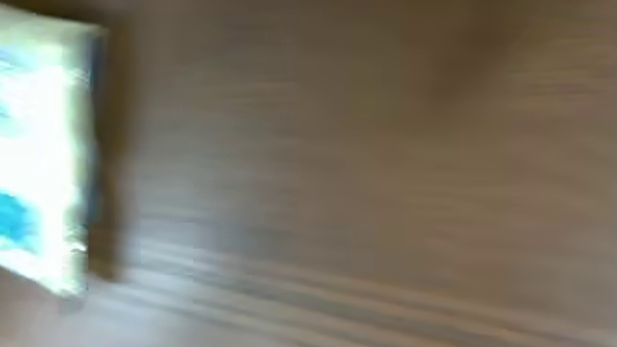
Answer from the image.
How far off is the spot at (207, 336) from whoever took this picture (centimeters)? 24 cm.
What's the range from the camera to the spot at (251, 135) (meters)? 0.19 m.
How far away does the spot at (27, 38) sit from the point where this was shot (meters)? 0.21 m.
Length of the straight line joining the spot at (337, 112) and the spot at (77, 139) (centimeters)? 12 cm.
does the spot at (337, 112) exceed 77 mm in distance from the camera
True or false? True.
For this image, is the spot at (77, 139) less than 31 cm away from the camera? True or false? True.
